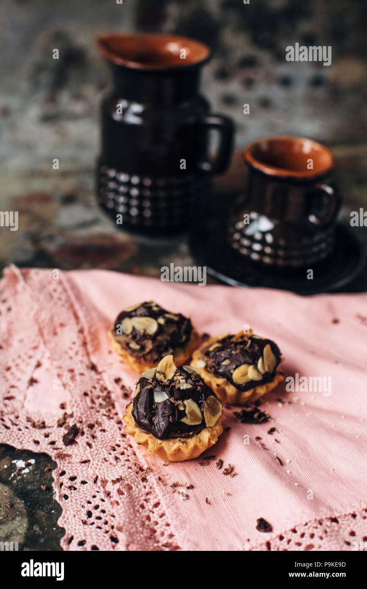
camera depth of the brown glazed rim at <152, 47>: 28 in
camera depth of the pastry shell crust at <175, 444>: 20 in
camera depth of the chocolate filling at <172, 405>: 21 in
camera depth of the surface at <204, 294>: 25 in
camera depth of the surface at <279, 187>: 25 in
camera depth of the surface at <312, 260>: 26 in
